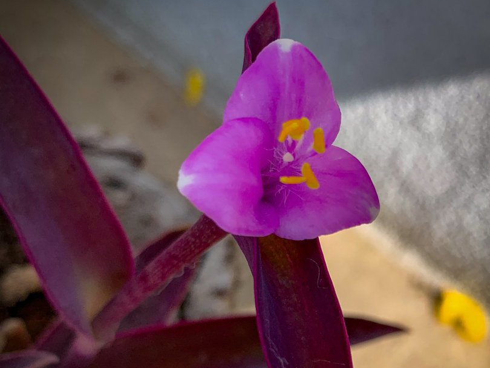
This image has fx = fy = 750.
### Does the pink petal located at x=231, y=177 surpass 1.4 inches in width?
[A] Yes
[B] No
[B]

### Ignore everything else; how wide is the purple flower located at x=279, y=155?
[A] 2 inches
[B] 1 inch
[B]

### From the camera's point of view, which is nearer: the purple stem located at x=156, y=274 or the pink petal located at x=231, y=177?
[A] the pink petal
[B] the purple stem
[A]

